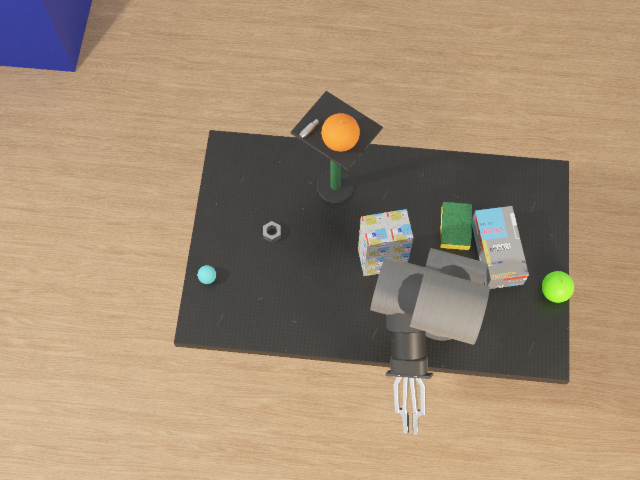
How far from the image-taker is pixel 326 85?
10.468 feet

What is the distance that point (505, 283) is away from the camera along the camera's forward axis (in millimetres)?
1948

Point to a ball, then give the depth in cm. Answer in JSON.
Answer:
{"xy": [206, 274], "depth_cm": 194.5}

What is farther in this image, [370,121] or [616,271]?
[616,271]

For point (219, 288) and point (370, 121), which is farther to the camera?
point (219, 288)

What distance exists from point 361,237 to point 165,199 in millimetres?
1286

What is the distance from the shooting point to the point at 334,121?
174.9cm

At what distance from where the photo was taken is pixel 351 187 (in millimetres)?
2056

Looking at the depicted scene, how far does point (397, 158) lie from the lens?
6.865 ft

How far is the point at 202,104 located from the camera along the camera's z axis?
316.4cm

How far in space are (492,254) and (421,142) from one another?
48.19 inches

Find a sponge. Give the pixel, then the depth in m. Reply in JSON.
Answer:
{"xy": [456, 225], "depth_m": 1.995}

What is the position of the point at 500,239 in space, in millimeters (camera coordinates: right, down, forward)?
(388, -1, 1946)

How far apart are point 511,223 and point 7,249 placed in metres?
1.751

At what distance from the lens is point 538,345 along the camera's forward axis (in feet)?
6.300

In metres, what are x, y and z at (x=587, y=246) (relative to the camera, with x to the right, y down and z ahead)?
(0.872, 0.021, 2.951)

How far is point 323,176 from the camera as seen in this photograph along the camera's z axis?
6.781ft

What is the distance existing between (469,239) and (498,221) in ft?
0.243

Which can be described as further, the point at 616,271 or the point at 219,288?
the point at 616,271
